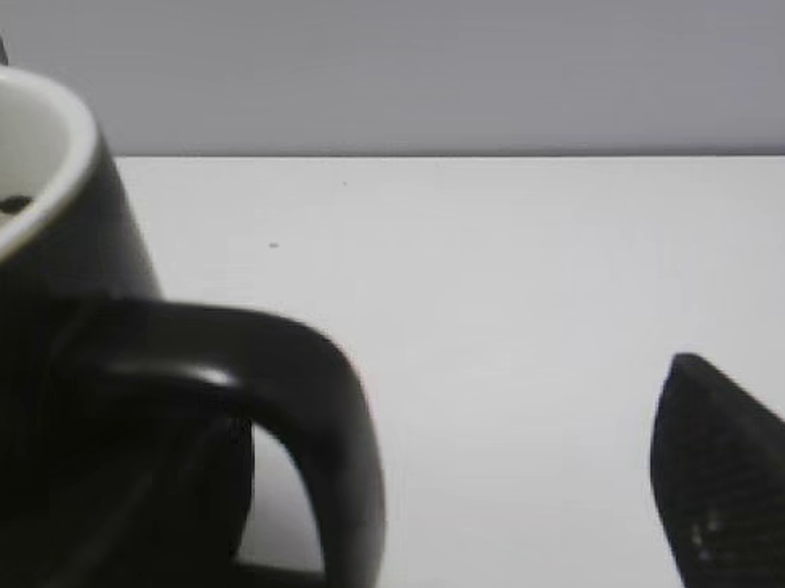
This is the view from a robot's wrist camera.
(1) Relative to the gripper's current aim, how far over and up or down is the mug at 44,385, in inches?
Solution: 1.6 in to the left and 1.2 in up
